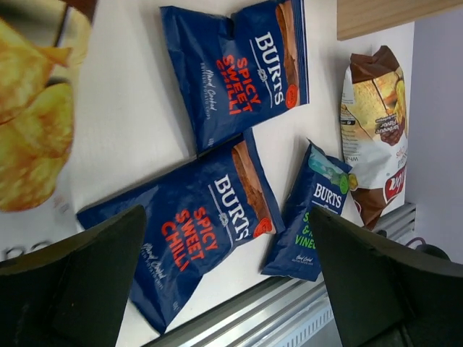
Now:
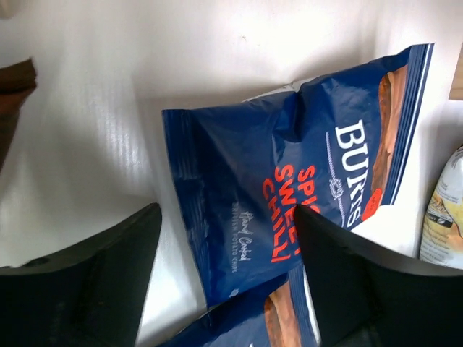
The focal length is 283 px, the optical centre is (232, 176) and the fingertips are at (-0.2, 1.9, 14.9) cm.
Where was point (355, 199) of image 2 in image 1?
[276, 82]
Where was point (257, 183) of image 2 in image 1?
[212, 59]
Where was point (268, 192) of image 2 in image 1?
[220, 67]
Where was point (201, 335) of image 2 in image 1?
[191, 166]
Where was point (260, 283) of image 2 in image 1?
[226, 135]
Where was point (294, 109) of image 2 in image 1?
[228, 25]
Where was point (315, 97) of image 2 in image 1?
[239, 18]
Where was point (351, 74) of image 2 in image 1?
[258, 6]
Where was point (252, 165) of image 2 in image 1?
[209, 50]
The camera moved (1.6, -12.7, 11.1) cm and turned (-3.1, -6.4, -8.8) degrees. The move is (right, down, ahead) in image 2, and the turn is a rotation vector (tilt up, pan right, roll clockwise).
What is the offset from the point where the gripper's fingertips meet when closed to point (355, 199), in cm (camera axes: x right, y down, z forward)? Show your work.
Same point in image 1: (276, 82)
Lens distortion: small
With the camera's turn undone = (276, 82) rotated by (3.1, 6.4, 8.8) degrees = (326, 73)
Disparity in y = 73 - 199 = -126 px
Pixels from centre = 73 - 176 = -103 px
Depth = (focal length * move down - pixels from centre * move ahead) / disparity = (283 * (-12.7) - (-103) * 11.1) / (-126) = (-3594.1 - (-1143.3)) / (-126) = -2450.8 / (-126) = 19.5 cm
Right of the camera = (x - centre x) * depth / focal length = (355 - 232) * 19.5 / 283 = 8.5 cm
Down from the camera = (y - centre y) * depth / focal length = (199 - 176) * 19.5 / 283 = 1.6 cm
From the fingertips = (right, down, depth) - fingertips = (8.5, 1.6, 19.5) - (-0.2, 1.9, 14.9) = (8.7, -0.3, 4.6) cm
Is that point where the fingertips would close? no
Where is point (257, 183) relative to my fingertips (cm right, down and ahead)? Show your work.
Same point in image 1: (212, 59)
Lens distortion: small
With the camera's turn undone = (212, 59) rotated by (3.1, 6.4, 8.8) degrees = (263, 41)
Disparity in y = 41 - 183 = -142 px
Pixels from centre = 41 - 176 = -135 px
Depth = (focal length * move down - pixels from centre * move ahead) / disparity = (283 * (-12.7) - (-135) * 11.1) / (-142) = (-3594.1 - (-1498.5)) / (-142) = -2095.6 / (-142) = 14.8 cm
Right of the camera = (x - centre x) * depth / focal length = (257 - 232) * 14.8 / 283 = 1.3 cm
Down from the camera = (y - centre y) * depth / focal length = (183 - 176) * 14.8 / 283 = 0.4 cm
From the fingertips = (right, down, depth) - fingertips = (1.3, 0.4, 14.8) - (-0.2, 1.9, 14.9) = (1.5, -1.5, -0.1) cm
Is that point where the fingertips would close? maybe
